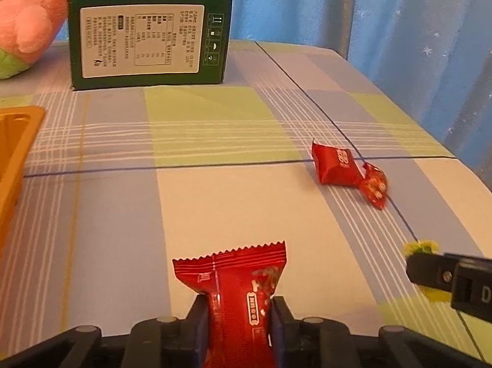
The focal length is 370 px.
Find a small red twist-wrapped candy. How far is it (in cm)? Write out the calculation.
Position in the image: (335, 167)
Edges: (335, 185), (338, 148)
Size in the image = sqrt((338 - 335)^2 + (185 - 148)^2) = 37 px
True size ≈ 3.6 cm
Distance from the camera = focal length * true size / size in the image = 370 * 3.6 / 37 = 36.0 cm
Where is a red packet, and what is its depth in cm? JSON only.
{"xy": [239, 281], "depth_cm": 15.2}
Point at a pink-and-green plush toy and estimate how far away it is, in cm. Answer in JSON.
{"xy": [16, 23], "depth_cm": 38.4}
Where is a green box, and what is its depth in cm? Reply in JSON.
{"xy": [153, 31], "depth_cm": 41.1}
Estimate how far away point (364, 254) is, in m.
0.295
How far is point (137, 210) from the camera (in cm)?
29.5
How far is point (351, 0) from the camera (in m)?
0.626
